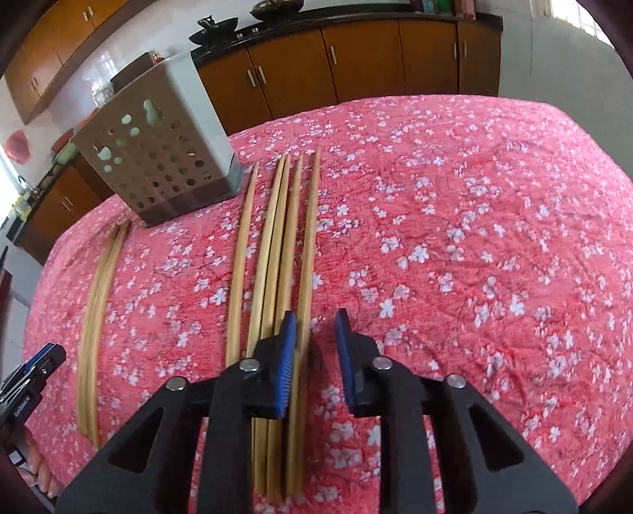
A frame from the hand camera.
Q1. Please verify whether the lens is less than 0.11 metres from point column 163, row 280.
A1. No.

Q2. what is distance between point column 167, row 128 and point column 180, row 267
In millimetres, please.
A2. 114

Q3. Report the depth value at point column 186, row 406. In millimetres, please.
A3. 59

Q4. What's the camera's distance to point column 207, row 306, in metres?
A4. 0.152

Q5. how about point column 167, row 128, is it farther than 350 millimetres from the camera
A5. No.

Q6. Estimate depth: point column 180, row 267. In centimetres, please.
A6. 17.7

